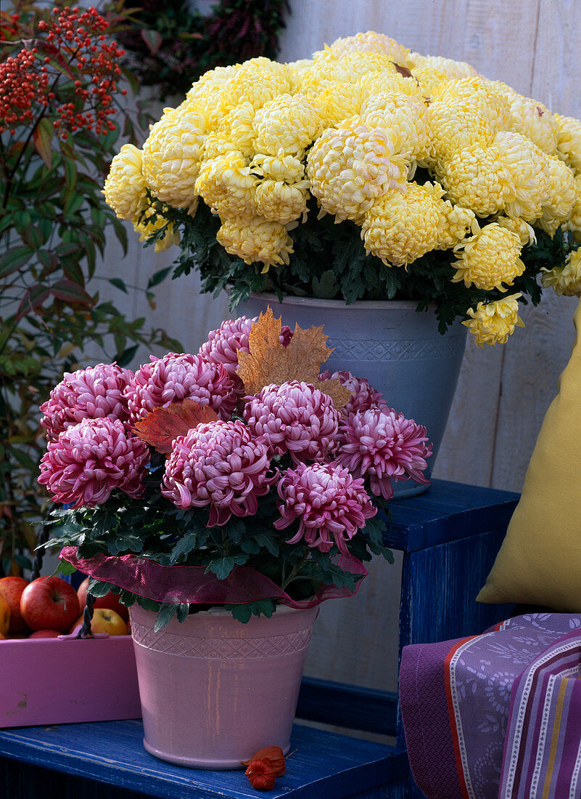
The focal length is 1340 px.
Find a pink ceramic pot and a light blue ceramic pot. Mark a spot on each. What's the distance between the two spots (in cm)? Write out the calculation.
Pink ceramic pot: at (219, 683), depth ≈ 142.4 cm
Light blue ceramic pot: at (384, 354), depth ≈ 159.4 cm
Gap across the image ≈ 40.0 cm
Depth gap = 159.4 − 142.4 = 17.0 cm
Distance = √(gap across the image² + depth gap²) = √(40.0² + 17.0²) = 43.5 cm
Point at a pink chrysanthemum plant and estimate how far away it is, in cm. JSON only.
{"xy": [224, 473], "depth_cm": 131.5}
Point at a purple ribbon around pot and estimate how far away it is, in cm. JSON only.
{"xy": [199, 580], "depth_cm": 139.5}
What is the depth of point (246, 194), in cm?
147.8
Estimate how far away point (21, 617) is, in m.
1.67
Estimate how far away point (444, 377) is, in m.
1.66
